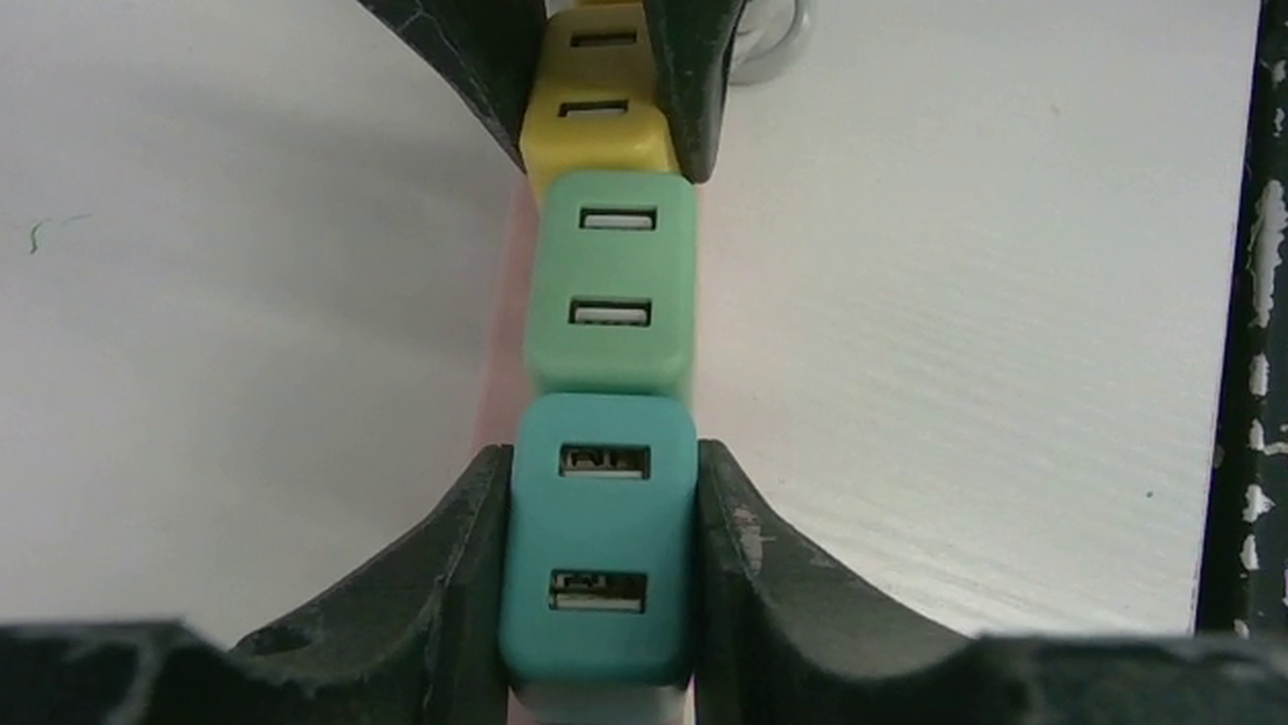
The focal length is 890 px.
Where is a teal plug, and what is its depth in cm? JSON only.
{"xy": [605, 459], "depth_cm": 12.4}
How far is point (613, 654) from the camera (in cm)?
11.0
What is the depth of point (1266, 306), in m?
0.224
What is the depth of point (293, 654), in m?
0.067
